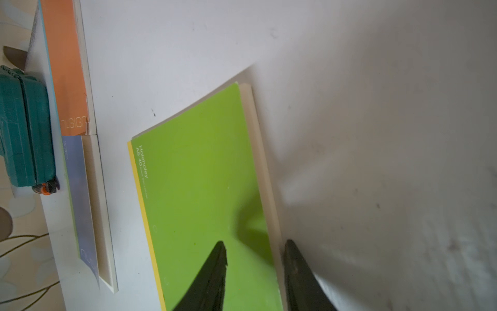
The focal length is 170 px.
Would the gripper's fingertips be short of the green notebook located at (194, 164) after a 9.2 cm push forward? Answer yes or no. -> no
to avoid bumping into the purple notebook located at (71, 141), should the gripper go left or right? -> right
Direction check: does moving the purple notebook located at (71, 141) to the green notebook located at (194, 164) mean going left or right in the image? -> right
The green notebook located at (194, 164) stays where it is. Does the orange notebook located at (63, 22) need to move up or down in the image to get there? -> down
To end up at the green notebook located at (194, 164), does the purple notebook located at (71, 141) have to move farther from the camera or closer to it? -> closer
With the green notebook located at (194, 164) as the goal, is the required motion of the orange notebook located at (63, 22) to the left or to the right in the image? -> right
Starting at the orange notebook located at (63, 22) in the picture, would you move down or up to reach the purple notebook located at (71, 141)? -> down
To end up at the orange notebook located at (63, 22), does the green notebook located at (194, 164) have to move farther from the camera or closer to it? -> farther
